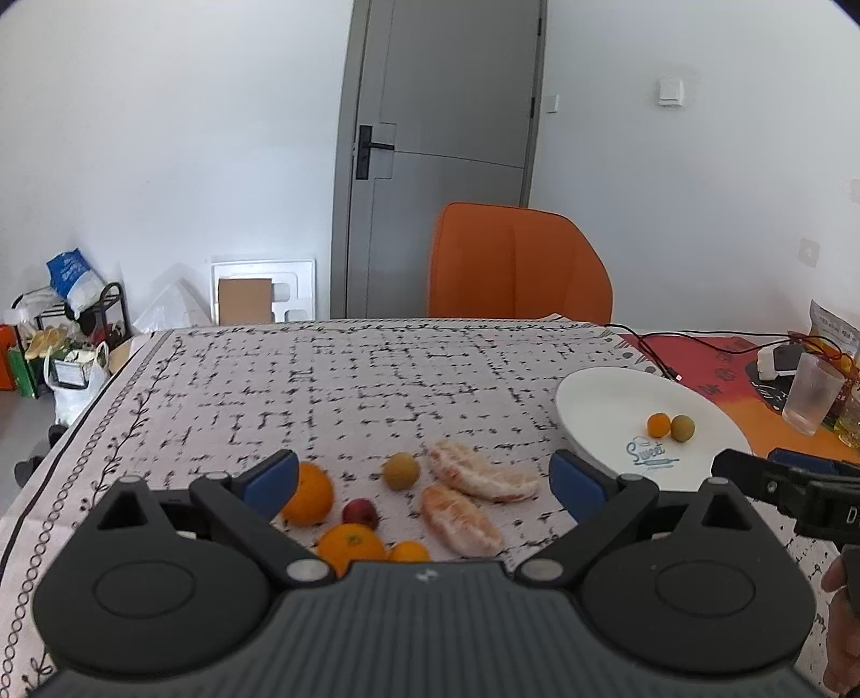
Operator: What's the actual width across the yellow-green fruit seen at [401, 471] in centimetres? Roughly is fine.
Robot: 3 centimetres
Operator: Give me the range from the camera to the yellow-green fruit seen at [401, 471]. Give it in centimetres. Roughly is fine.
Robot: 27 centimetres
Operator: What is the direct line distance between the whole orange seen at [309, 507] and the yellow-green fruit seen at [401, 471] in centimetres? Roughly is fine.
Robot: 7 centimetres
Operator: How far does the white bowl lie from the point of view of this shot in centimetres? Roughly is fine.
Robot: 37 centimetres
